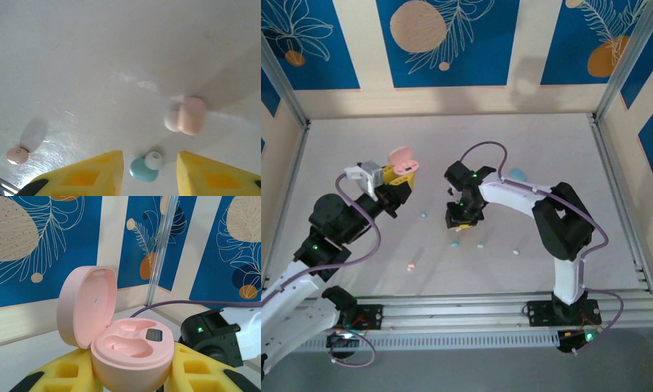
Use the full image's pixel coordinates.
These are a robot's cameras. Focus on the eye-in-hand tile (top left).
Which direction along each gripper axis, and how far, to get the fingertips on the pink earbud at [186, 115]? Answer in a sentence.
Answer: Move 0.8 inches to the right, 0.5 inches up and 0.8 inches forward.
Which direction along each gripper axis, and how far, to get the fingertips on the light blue earbud at [143, 169]? Answer in a sentence.
Answer: Move 0.2 inches to the left, 1.5 inches down and 1.1 inches forward.
